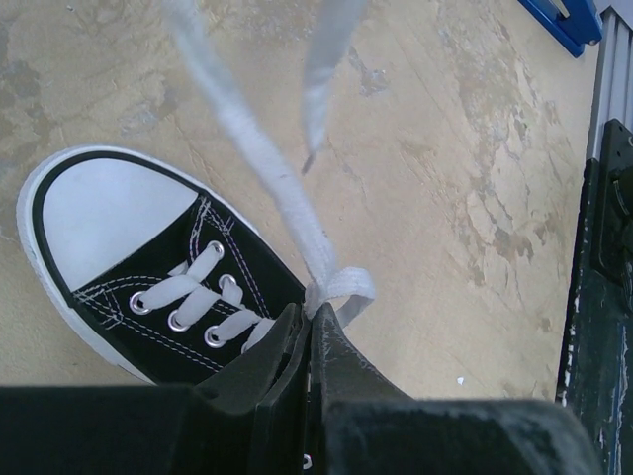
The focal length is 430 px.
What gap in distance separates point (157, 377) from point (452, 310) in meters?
0.205

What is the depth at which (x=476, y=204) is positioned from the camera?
343 mm

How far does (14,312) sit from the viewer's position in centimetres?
19.0

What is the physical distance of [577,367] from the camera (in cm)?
34.2

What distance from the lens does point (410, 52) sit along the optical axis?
356 mm

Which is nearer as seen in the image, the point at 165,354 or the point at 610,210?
the point at 165,354

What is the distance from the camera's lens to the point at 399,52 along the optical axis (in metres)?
0.349

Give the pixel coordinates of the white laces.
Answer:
(271, 165)

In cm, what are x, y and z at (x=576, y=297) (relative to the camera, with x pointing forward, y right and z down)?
(36.8, 23.2, 5.4)

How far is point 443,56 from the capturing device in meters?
0.374

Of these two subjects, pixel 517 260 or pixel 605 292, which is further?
pixel 605 292

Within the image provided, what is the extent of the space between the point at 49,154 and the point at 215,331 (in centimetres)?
12.4

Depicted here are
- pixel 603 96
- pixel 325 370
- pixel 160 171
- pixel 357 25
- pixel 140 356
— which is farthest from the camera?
pixel 603 96

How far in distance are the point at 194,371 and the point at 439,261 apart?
195mm

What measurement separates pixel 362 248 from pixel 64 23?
0.696 feet

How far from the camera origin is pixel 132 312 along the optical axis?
175mm

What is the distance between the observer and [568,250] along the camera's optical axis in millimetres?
383

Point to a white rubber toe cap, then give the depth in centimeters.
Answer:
[107, 212], 18.3 centimeters

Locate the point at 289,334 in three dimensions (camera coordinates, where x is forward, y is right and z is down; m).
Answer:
(0.108, -0.007, 0.025)
